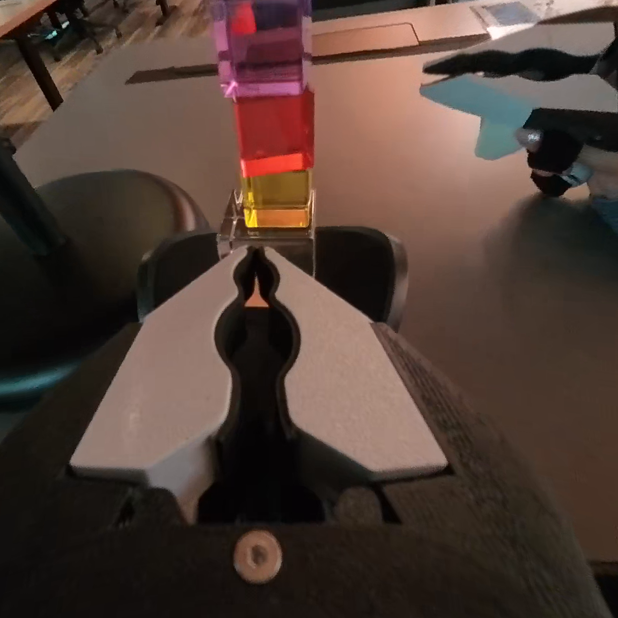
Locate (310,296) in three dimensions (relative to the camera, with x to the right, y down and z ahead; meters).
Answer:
(-0.001, -0.004, 0.107)

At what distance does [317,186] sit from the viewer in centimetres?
36.4

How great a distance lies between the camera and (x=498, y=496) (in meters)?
0.067

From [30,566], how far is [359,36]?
0.714 m

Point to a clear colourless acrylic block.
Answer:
[267, 233]

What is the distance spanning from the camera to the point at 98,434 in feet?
0.218

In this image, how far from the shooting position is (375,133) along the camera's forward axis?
414 mm

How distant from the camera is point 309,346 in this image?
0.091m

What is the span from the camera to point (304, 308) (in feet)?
0.337

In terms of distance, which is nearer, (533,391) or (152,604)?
(152,604)

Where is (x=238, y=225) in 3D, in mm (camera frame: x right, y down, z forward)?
(-28, -33, 145)

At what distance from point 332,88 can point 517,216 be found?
0.962 feet

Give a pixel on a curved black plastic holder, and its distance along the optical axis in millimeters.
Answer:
(356, 278), 173 millimeters

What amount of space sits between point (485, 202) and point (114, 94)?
0.532m

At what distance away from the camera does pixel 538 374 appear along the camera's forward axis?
24.1 centimetres

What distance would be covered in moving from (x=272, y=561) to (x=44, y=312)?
0.262 metres

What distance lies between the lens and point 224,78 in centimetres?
11.3
